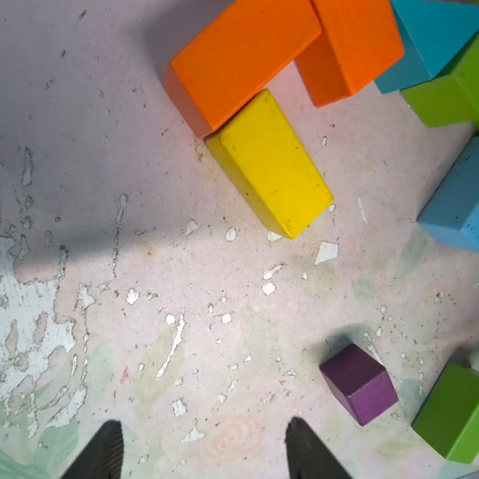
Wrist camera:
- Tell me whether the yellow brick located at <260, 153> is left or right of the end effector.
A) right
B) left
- A) right
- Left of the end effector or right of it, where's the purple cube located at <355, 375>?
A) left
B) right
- B) right
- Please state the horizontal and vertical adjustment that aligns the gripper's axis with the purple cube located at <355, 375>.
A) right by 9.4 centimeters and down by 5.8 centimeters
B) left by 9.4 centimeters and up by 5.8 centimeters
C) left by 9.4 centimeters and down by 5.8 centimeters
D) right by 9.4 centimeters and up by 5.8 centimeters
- A) right by 9.4 centimeters and down by 5.8 centimeters
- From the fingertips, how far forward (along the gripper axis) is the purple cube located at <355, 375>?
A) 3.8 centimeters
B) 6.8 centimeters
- B) 6.8 centimeters
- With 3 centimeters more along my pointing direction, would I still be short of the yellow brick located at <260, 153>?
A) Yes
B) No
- A) Yes
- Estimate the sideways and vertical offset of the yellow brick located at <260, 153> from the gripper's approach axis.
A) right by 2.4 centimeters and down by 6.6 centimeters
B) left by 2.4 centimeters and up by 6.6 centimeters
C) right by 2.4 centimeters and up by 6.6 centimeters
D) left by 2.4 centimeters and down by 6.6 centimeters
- C) right by 2.4 centimeters and up by 6.6 centimeters
